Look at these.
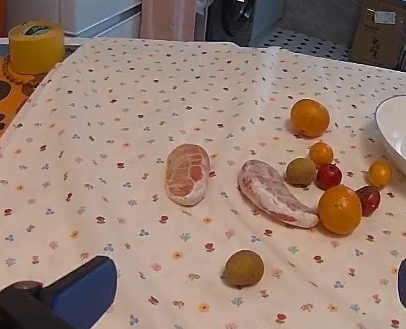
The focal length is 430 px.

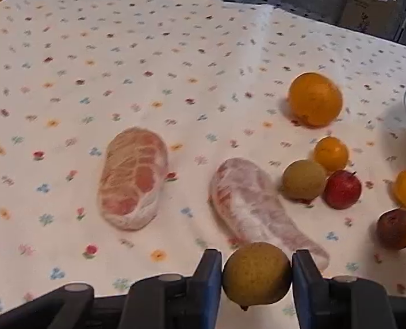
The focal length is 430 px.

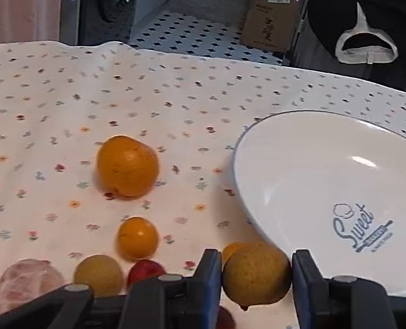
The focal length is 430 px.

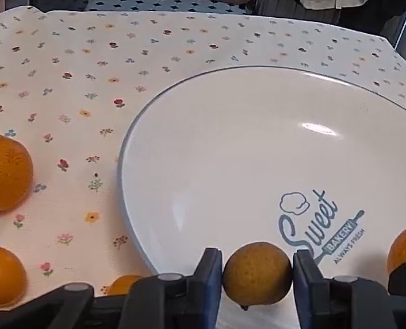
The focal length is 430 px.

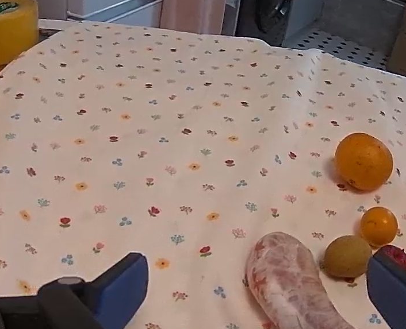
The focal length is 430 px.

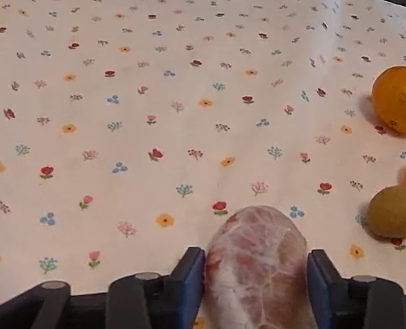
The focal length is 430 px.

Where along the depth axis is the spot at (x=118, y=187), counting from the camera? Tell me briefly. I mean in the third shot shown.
28.6 cm.
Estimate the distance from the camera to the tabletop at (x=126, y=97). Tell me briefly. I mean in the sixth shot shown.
About 24.8 cm.
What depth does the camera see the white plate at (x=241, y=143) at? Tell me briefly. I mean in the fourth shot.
Estimated at 25.8 cm.
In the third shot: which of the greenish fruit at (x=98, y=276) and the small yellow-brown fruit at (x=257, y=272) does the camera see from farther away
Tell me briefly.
The greenish fruit lies farther out.
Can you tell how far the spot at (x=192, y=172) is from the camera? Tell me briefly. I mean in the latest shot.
Somewhere near 21.2 cm.
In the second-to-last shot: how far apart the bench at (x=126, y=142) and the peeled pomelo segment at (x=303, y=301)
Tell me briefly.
17.9 cm or so.
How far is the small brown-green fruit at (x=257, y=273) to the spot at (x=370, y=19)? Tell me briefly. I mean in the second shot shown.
They're about 255.2 cm apart.
